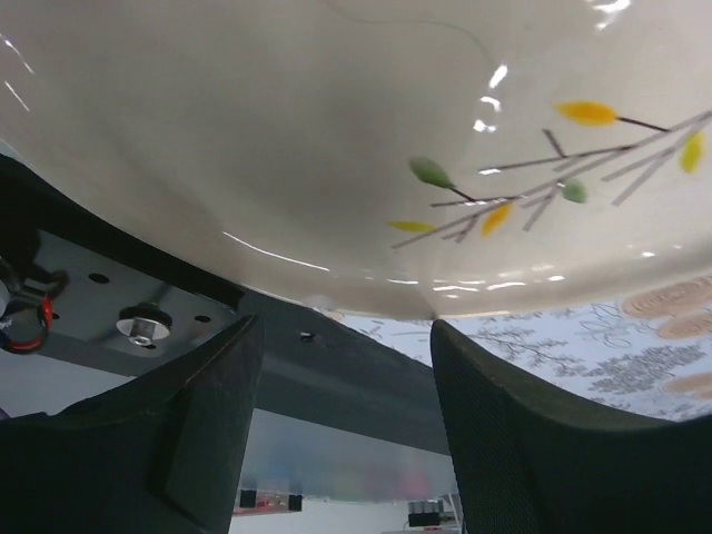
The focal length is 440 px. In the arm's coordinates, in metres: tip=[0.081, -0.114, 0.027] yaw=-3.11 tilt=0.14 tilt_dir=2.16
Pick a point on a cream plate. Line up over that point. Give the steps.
Cream plate: pixel (394, 158)
Where the gripper would land: (342, 314)
Error right in the picture ≈ 0.014 m
Error up in the picture ≈ 0.062 m
Picture right, in the arm's axes = (cos(yaw), sin(yaw)) = (cos(-3.11), sin(-3.11)) = (-1.000, -0.032)
Picture up, in the arm's axes = (-sin(yaw), cos(yaw)) = (0.032, -1.000)
Move = error right × picture right + error up × picture up = 0.014 × (-1.000, -0.032) + 0.062 × (0.032, -1.000) = (-0.012, -0.062) m
New position = tip + move = (0.081, -0.114) + (-0.012, -0.062) = (0.069, -0.176) m
Distance to move = √((-0.012)² + (-0.062)²) = 0.063 m
Lined up before moving (within 0.02 m)? 0.063 ≥ 0.02, so no
